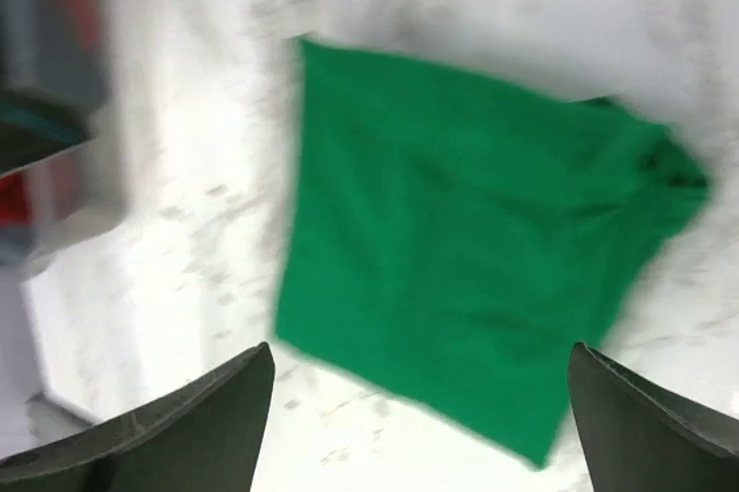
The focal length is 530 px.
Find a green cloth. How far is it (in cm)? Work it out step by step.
Location: (479, 217)
Opposite edges: (301, 152), (620, 304)
Apparent size = √((620 - 301)² + (304 - 152)²) = 353 px
True size ≈ 19.1 cm
Depth = focal length · true size / apparent size = 530 · 19.1 / 353 = 28.7 cm
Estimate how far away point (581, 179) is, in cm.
24.1
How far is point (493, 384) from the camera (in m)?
0.284
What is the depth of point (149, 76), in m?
0.414
